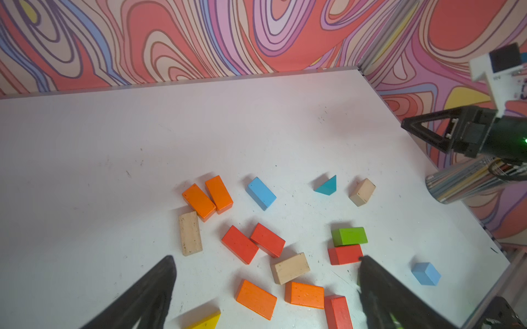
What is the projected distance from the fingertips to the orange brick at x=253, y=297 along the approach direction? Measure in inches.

About 4.0 in

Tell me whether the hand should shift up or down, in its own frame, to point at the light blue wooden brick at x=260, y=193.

Down

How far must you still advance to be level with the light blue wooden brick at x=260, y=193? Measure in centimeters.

About 23.8 cm

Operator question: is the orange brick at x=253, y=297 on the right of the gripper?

No

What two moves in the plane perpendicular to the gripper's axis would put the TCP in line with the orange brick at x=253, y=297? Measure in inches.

Left: 0.7 in and down: 8.4 in

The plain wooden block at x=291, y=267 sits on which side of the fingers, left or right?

Right

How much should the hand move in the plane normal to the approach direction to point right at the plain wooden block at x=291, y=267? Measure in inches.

Right: 1.8 in and down: 8.1 in

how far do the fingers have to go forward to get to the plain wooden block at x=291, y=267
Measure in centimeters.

About 14.0 cm

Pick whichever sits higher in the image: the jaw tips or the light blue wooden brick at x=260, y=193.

The light blue wooden brick at x=260, y=193

